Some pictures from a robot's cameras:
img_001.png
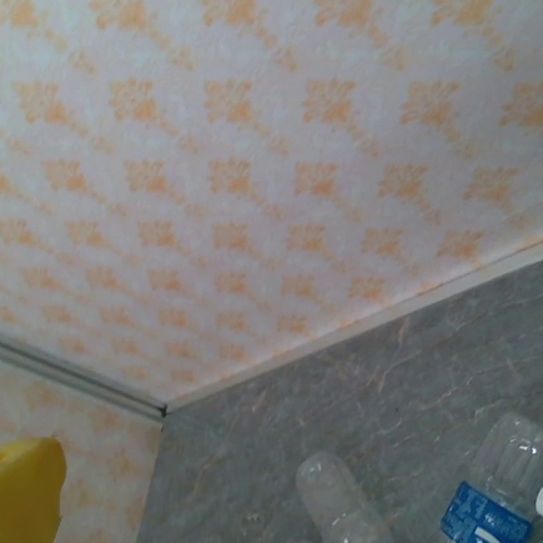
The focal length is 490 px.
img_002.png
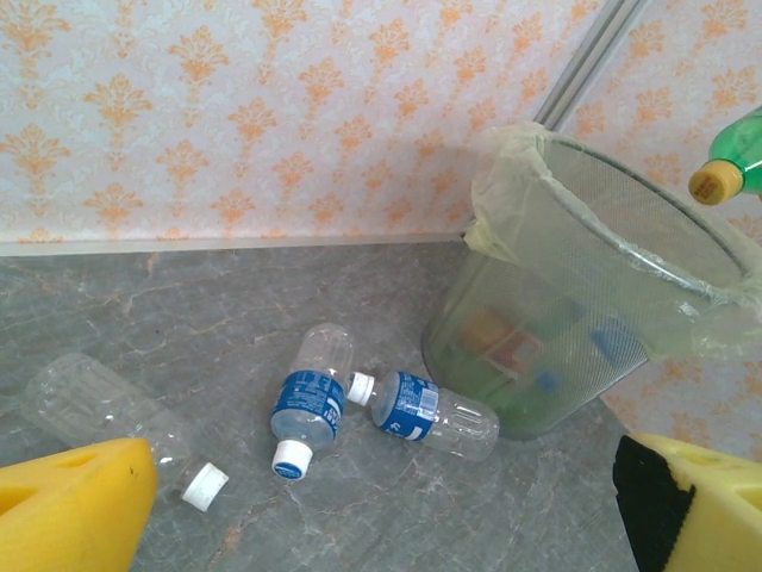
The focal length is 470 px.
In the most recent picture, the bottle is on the left.
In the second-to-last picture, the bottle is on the right.
